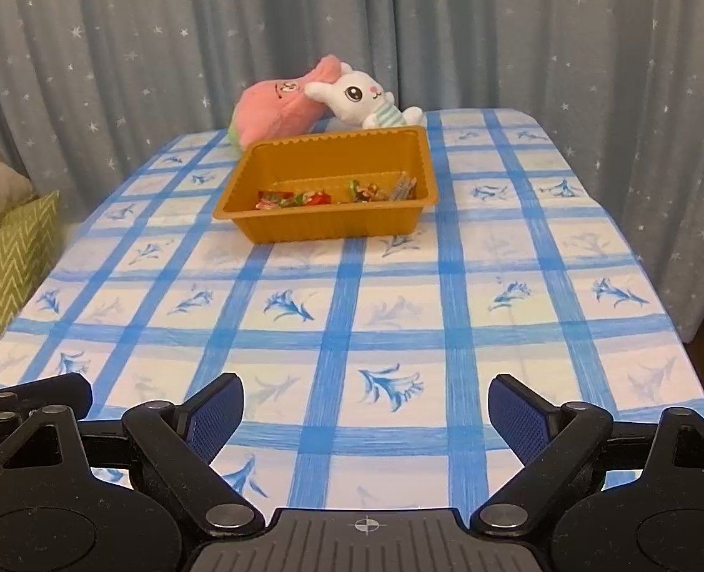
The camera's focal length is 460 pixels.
What's the depth of the orange tray at <268, 227> in this frame? [m] Just the number.
=> 0.562
Under 0.49 metres from the camera, the white rabbit plush at <361, 96>?
=> no
Compute the depth of the pink plush at <274, 112> in camera coordinates. [m] Just the number.
=> 0.746
Find the difference in distance from the camera, the point at <699, 18> versus the blue-checked cloth at <399, 299>. [m] Just the number.
=> 0.247
